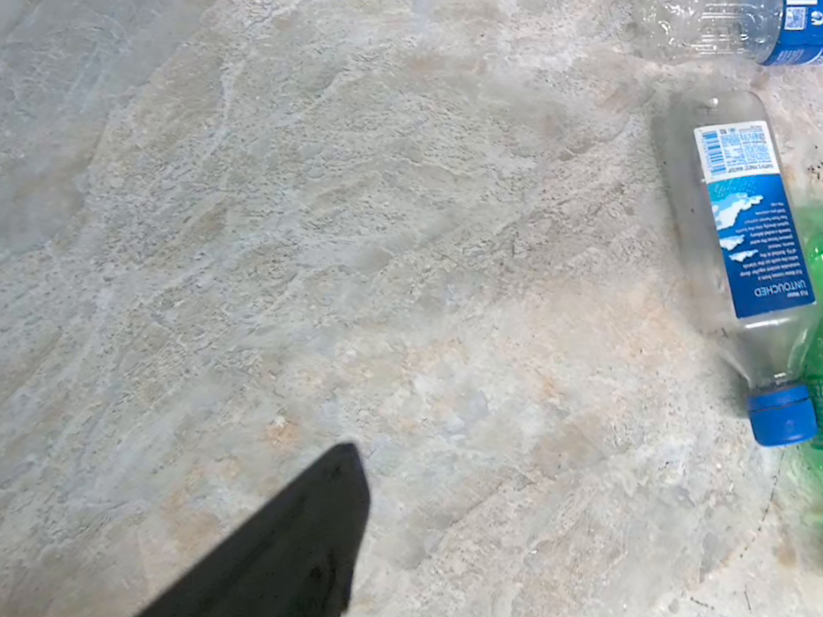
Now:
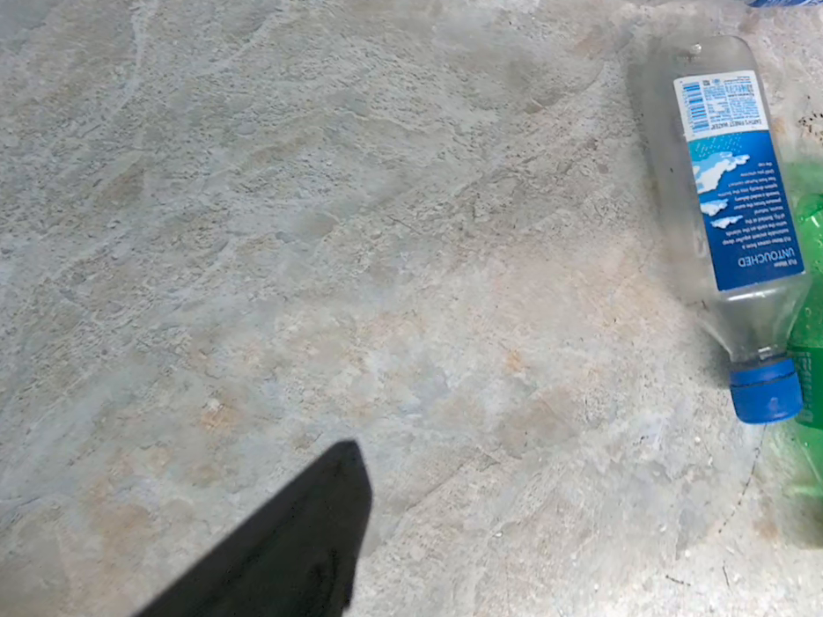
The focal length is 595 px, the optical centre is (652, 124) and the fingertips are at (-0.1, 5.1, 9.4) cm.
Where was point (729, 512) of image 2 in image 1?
[749, 538]
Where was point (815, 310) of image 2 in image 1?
out of view
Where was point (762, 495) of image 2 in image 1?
[781, 522]
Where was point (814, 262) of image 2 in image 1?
out of view
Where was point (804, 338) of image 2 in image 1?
[816, 366]
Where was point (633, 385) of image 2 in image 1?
[658, 413]
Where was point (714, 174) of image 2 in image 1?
[731, 212]
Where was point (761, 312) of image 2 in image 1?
[777, 341]
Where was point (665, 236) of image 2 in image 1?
[687, 273]
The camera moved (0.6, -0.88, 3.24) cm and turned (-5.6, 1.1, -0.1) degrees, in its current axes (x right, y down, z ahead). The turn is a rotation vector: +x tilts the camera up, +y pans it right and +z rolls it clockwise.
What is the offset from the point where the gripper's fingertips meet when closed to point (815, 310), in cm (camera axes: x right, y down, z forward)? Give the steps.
Same point in image 1: out of view, so can't triangulate
Depth ≈ 26.7 cm
Right of the camera ≈ 7.3 cm
Down from the camera ≈ 7.8 cm
Offset = (right, down, depth) − fingertips = (7.3, 7.8, 26.7) − (-0.1, 5.1, 9.4) = (7.4, 2.7, 17.3) cm
Between the fingers? no
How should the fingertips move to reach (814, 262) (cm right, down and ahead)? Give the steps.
Same point in image 1: out of view, so can't triangulate
Depth ≈ 27.0 cm
Right of the camera ≈ 7.4 cm
Down from the camera ≈ 5.8 cm
Offset = (right, down, depth) − fingertips = (7.4, 5.8, 27.0) − (-0.1, 5.1, 9.4) = (7.5, 0.7, 17.6) cm
Between the fingers? no
